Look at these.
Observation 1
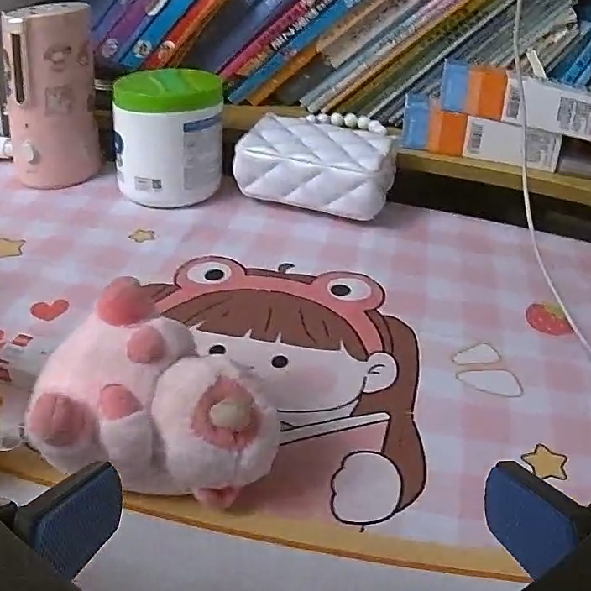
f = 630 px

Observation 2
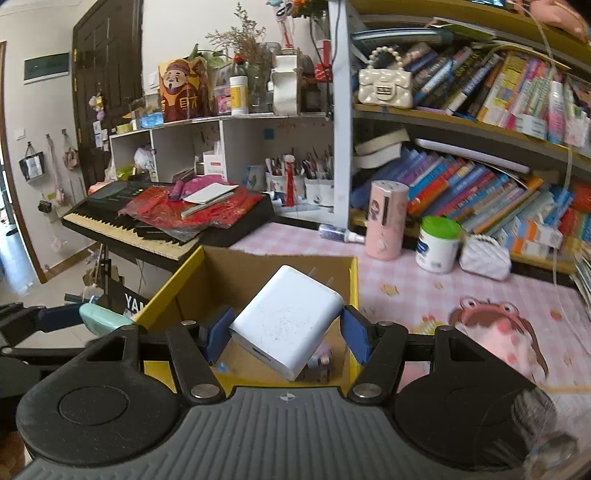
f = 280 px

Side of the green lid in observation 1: left.
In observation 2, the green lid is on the right.
